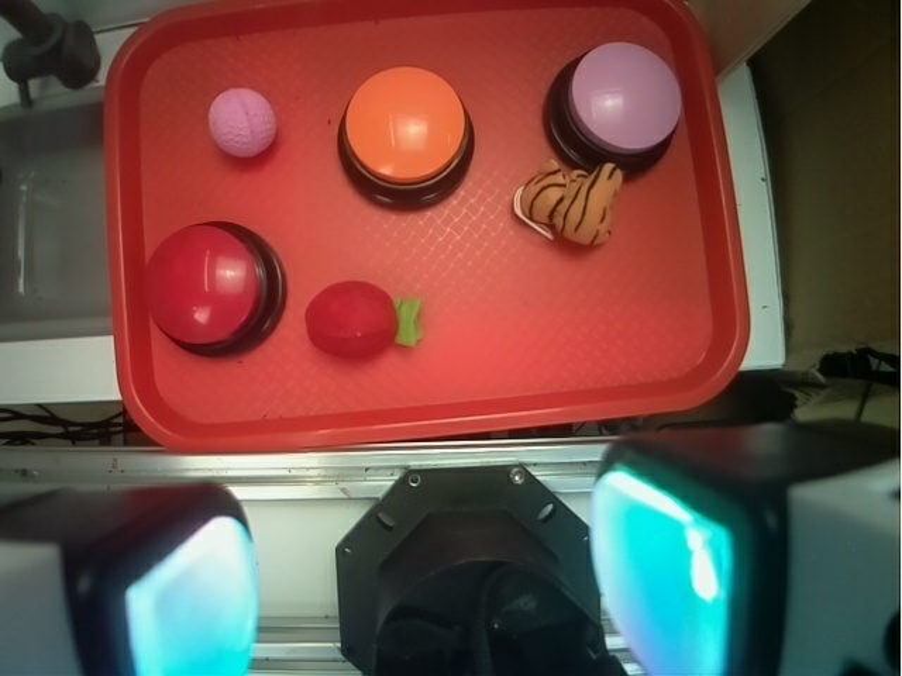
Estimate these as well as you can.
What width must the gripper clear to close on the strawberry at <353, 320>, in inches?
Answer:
about 1.7 in
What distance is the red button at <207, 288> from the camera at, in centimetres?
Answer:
about 26.3 cm
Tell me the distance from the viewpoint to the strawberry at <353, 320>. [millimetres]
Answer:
about 263 mm
